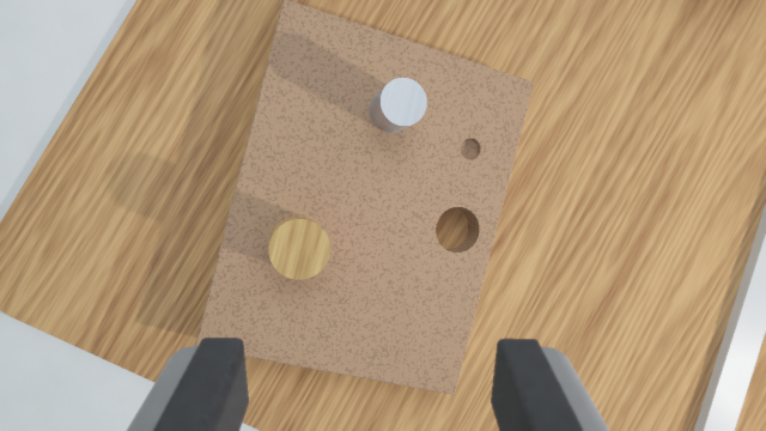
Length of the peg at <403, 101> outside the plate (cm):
1.9
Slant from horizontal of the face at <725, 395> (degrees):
0
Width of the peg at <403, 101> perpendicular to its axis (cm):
1.5
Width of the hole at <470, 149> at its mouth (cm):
0.8
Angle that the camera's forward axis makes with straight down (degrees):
12
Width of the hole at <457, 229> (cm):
1.6
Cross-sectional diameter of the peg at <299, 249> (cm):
1.8
